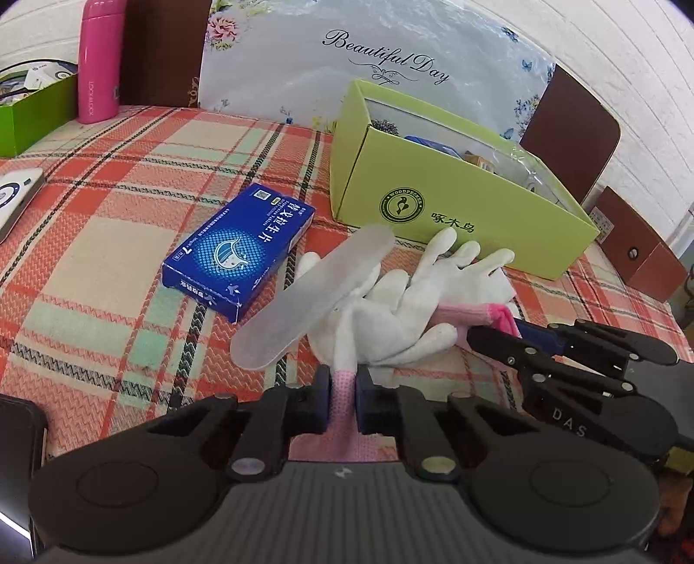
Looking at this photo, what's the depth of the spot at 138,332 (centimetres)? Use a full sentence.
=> Seen from the camera, the spot at 138,332 lies at a depth of 14.8 cm.
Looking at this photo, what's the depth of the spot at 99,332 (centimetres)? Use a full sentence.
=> Seen from the camera, the spot at 99,332 lies at a depth of 13.9 cm.
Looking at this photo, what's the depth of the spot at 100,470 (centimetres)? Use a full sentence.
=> Seen from the camera, the spot at 100,470 lies at a depth of 4.7 cm.
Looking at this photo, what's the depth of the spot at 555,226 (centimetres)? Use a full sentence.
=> Seen from the camera, the spot at 555,226 lies at a depth of 25.8 cm.
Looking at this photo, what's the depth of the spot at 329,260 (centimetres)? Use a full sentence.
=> Seen from the camera, the spot at 329,260 lies at a depth of 20.8 cm.
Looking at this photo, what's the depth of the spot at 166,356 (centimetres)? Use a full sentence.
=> Seen from the camera, the spot at 166,356 lies at a depth of 14.6 cm.
